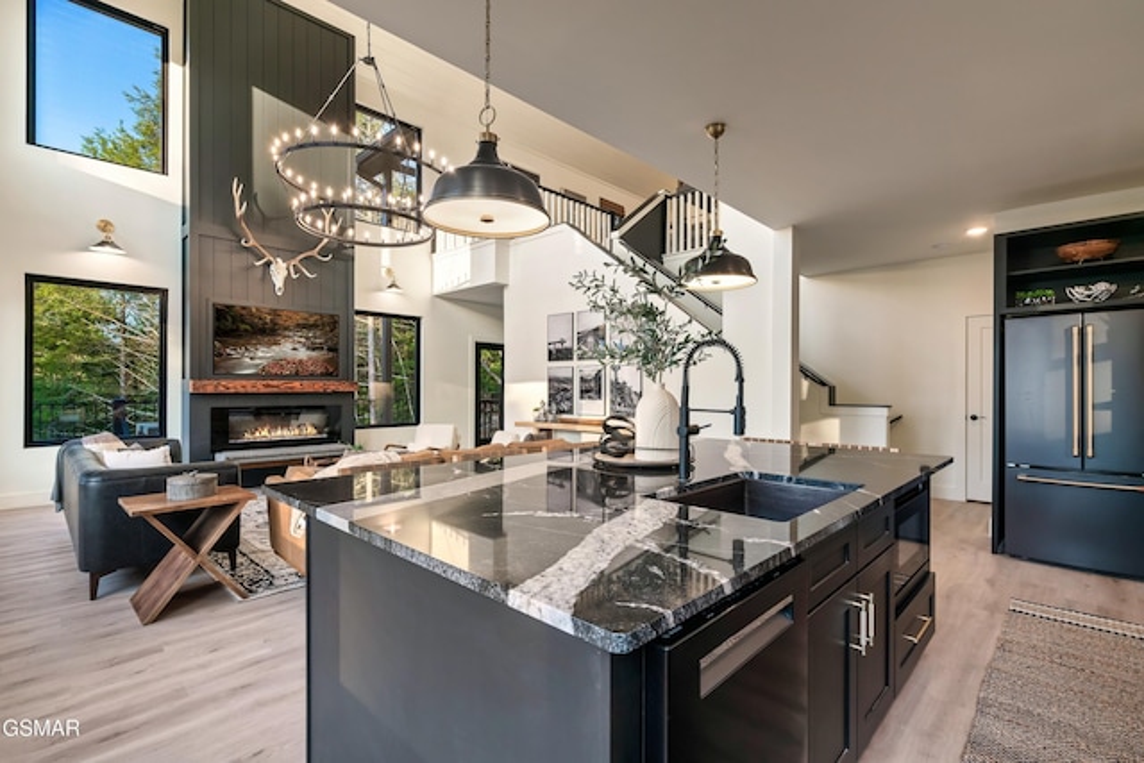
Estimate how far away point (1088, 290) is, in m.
3.76
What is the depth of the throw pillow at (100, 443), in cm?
455.7
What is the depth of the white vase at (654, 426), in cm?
216.6
